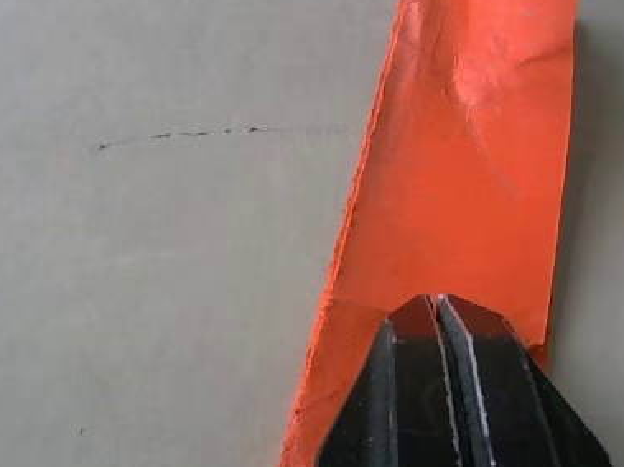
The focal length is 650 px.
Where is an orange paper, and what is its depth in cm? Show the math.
Position in the image: (453, 212)
Opposite edges: (339, 235), (551, 292)
Span in pixels = √((551 - 339)² + (292 - 235)²) = 220 px
True span ≈ 3.7 cm
Distance from the camera = focal length × true span / span in pixels = 650 × 3.7 / 220 = 10.9 cm
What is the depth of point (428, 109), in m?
0.12
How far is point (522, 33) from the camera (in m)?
0.13
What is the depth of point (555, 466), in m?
0.06
